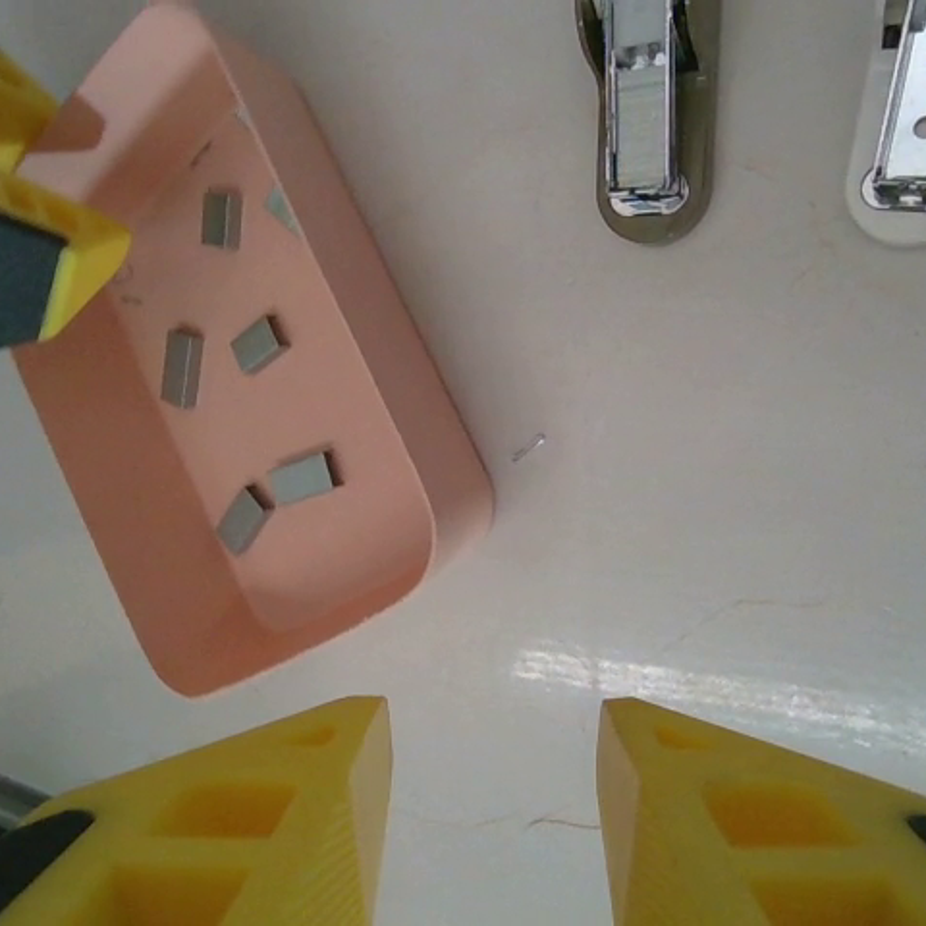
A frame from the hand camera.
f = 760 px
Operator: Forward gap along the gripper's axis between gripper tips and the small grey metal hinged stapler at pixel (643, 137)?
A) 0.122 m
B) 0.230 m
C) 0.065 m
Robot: A) 0.122 m
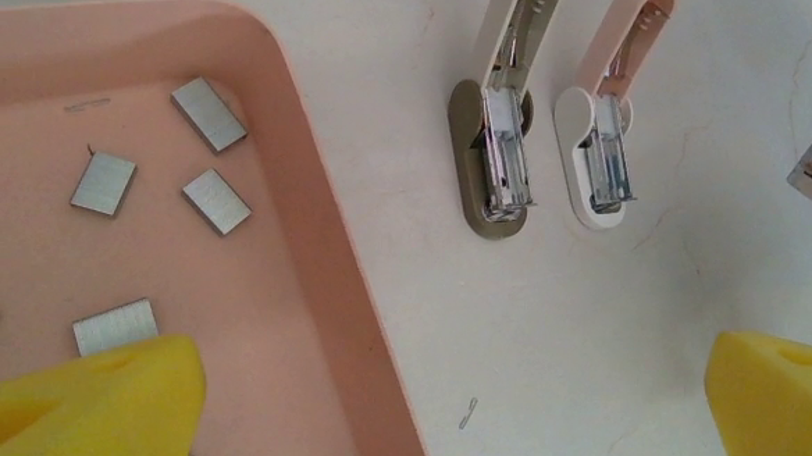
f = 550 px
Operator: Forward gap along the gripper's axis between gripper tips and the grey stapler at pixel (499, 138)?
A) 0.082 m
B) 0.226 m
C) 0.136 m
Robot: C) 0.136 m
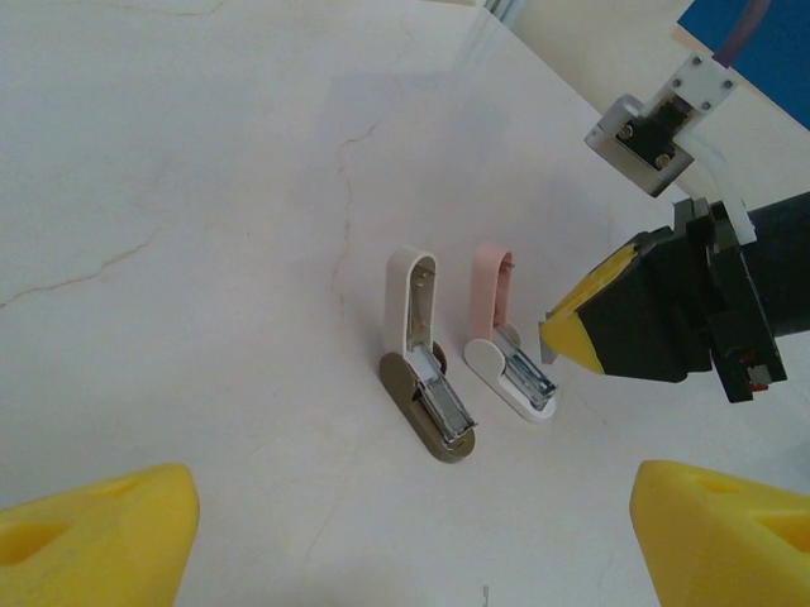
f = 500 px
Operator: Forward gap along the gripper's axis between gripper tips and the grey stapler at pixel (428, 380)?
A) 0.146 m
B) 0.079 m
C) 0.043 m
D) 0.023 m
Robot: A) 0.146 m
